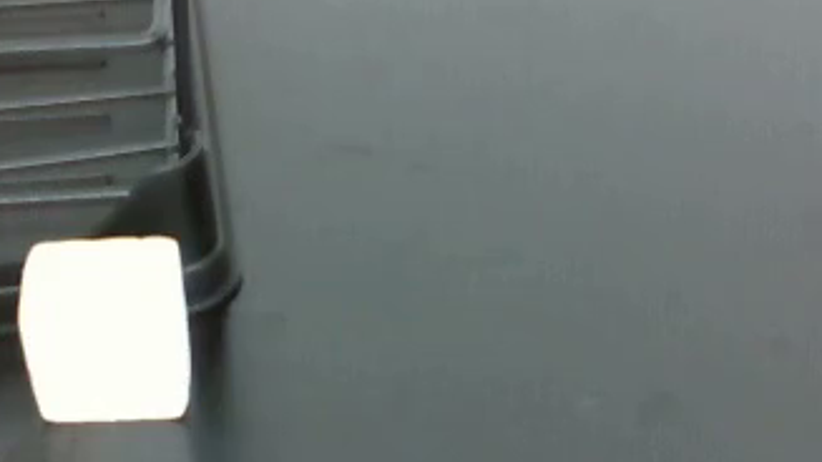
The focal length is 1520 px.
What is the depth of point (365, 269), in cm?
42.4
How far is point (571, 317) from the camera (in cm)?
40.7
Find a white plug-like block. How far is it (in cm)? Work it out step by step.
Location: (104, 322)
Edge pixels: (100, 239), (107, 419)
Span in the image = √((107 − 100)² + (419 − 239)²) = 180 px
Real span ≈ 4.5 cm
Depth = focal length × real span ÷ span in the image = 1520 × 4.5 ÷ 180 = 38.0 cm
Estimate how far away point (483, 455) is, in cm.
36.8
